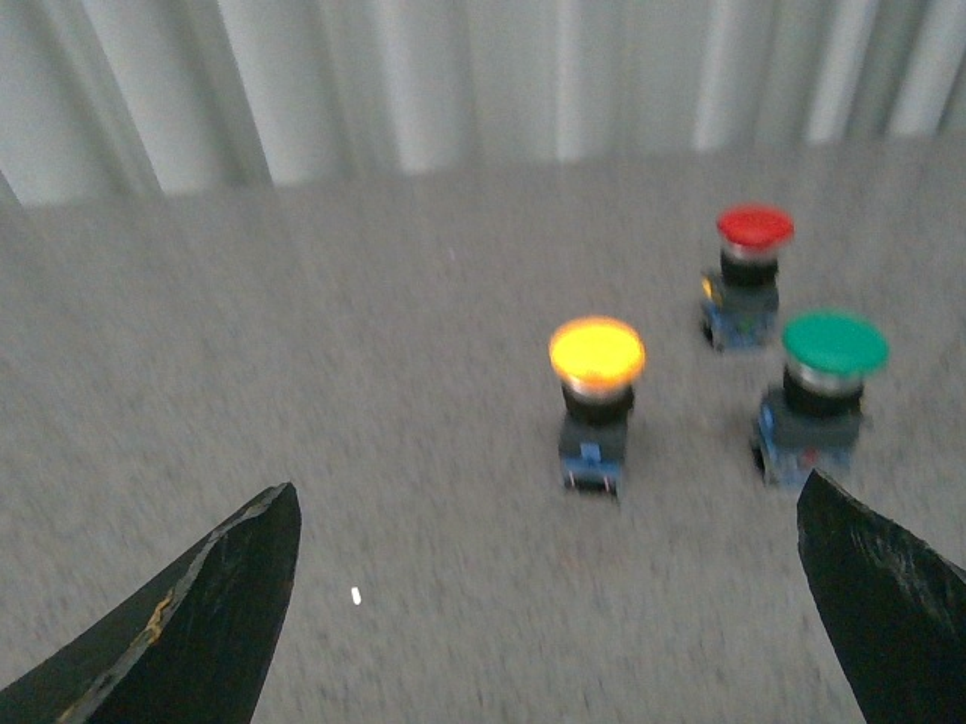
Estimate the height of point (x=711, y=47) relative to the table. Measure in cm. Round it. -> 10
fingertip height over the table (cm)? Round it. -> 14
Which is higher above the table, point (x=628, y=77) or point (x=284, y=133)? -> point (x=628, y=77)
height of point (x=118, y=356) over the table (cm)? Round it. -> 0
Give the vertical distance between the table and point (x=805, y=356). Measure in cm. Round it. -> 7
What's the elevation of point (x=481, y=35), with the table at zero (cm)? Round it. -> 12
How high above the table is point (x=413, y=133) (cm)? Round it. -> 4
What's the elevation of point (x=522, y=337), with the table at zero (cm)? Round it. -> 0
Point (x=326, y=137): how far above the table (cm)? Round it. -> 4
